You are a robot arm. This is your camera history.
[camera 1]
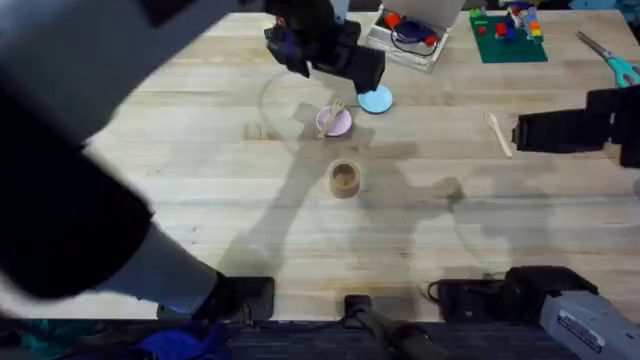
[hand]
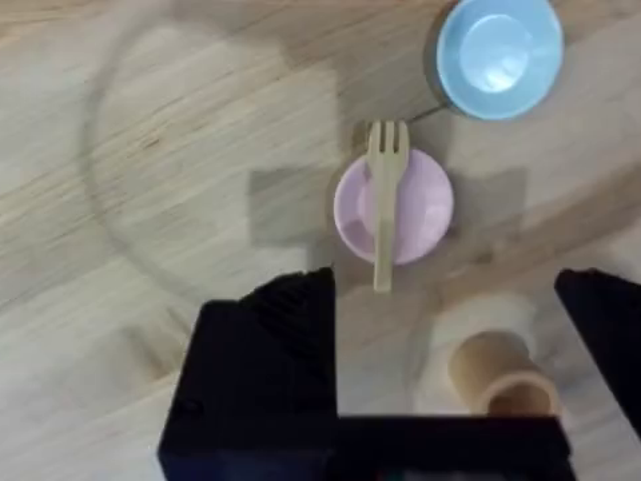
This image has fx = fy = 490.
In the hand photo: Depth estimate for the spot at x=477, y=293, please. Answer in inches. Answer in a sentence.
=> The distance between the camera and the spot at x=477, y=293 comes out to 13.8 inches.
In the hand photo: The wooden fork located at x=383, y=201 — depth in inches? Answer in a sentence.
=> The wooden fork located at x=383, y=201 is at a depth of 12.2 inches.
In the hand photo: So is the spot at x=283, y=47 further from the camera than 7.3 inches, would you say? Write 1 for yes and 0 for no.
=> 1
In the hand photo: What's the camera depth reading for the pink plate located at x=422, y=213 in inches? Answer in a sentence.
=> The distance from the camera to the pink plate located at x=422, y=213 is 12.8 inches.
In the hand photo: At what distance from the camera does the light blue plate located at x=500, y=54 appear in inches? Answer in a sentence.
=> The estimated depth of the light blue plate located at x=500, y=54 from the camera is 11.9 inches.
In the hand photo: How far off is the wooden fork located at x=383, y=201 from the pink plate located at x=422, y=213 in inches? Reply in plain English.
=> Straight-line distance, the pink plate located at x=422, y=213 to the wooden fork located at x=383, y=201: 1.3 inches.
